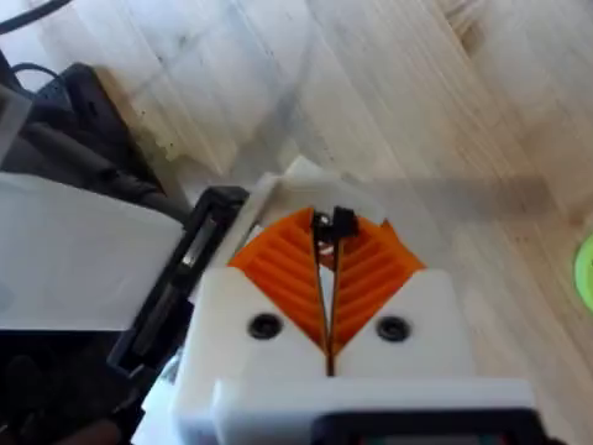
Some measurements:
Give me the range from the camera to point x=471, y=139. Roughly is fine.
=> About 0.37 metres
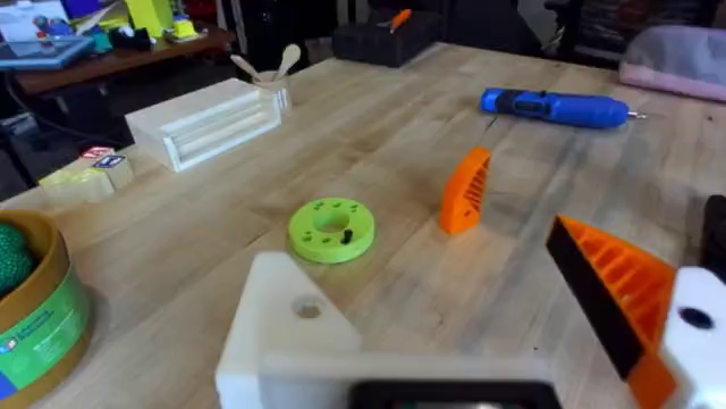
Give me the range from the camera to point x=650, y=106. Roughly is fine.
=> About 0.67 metres
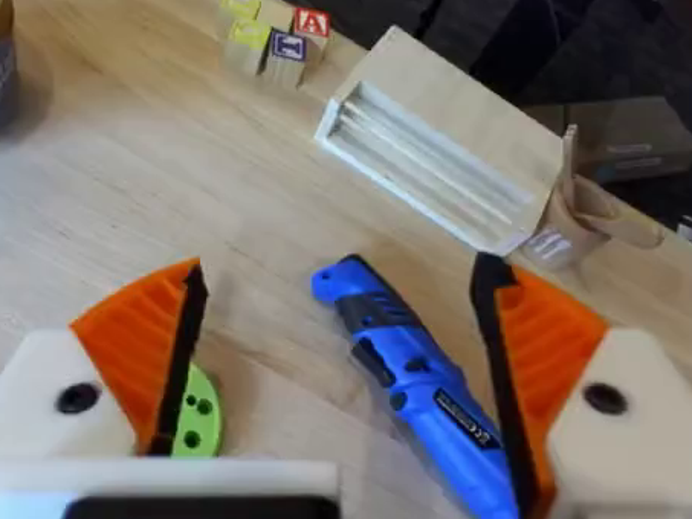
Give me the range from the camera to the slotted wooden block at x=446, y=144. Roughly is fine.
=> About 0.44 metres
